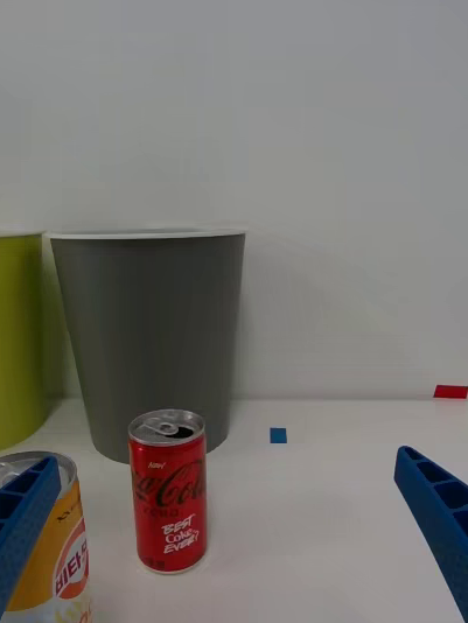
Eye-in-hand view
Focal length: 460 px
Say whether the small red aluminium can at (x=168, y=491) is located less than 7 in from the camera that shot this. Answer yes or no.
No
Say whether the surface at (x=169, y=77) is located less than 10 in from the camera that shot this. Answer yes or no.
No
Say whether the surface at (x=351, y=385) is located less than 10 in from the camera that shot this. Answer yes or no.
No
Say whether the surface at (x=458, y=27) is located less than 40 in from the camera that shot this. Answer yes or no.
Yes
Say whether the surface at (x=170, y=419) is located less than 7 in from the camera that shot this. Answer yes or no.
No
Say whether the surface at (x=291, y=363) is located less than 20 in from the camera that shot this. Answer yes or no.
No
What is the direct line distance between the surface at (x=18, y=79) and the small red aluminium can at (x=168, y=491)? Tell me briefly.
Best guess: 19.7 in.
